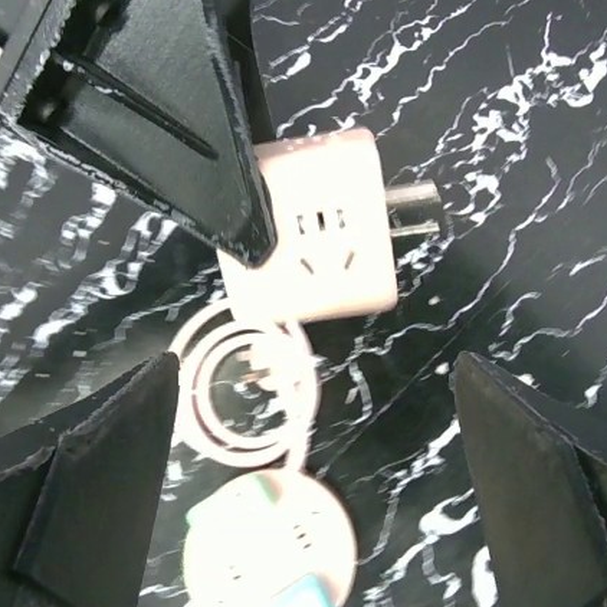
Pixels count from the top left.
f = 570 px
How far are the fingers' ends from the plug at x=331, y=266 (cm)? A rough figure will do. Format: JSON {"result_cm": 4}
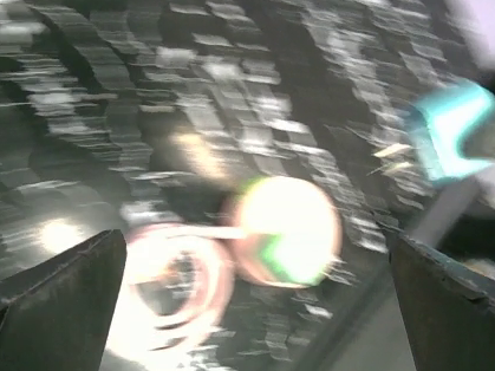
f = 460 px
How far are the fingers' ends from the teal plug at x=442, y=119 (cm)? A rough figure will do. Format: JSON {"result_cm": 13}
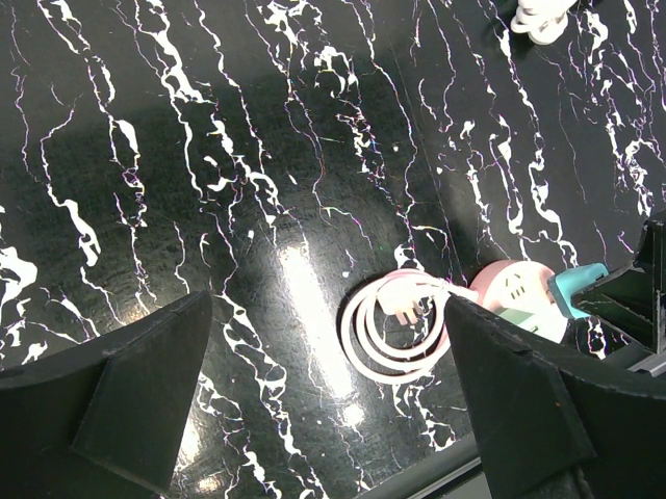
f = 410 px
How far are the fingers' ends from the teal plug (cm)? A rough figure will do. Format: JSON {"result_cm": 28}
